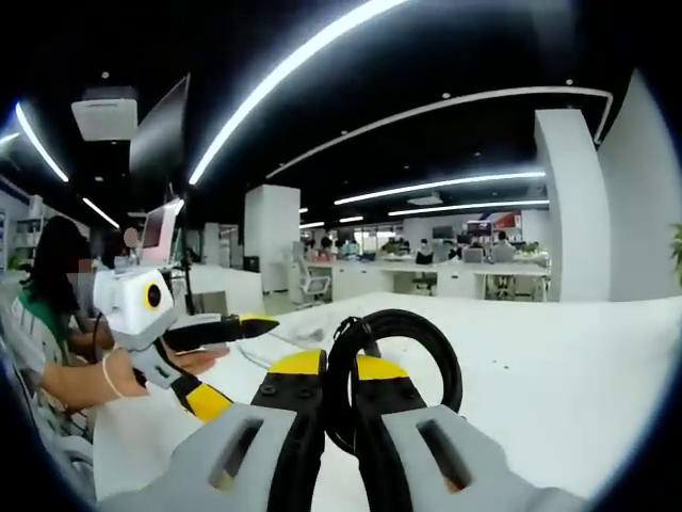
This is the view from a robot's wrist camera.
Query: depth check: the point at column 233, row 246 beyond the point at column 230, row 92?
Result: Yes
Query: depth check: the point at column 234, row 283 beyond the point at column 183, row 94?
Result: Yes
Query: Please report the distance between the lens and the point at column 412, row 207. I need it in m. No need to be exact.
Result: Roughly 5.1 m from the viewpoint.
